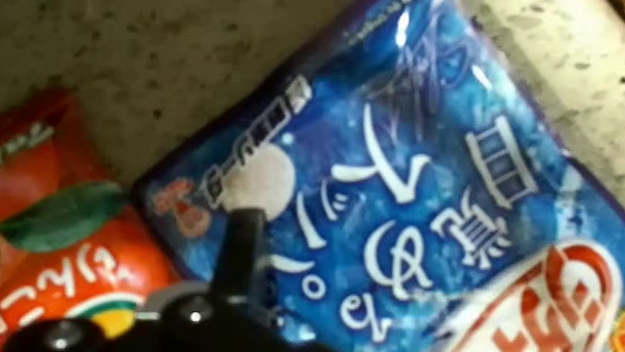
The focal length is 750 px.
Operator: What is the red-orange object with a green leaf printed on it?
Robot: A small snack or candy packet
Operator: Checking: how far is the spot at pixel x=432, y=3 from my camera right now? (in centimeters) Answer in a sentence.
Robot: By my estimate, the spot at pixel x=432, y=3 is 17.0 centimeters from the camera.
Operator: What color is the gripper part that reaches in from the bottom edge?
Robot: Black
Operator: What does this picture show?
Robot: A blue packet and a red-orange packet, both with Japanese writing, lie on a speckled surface with part of a black gripper in front of them.
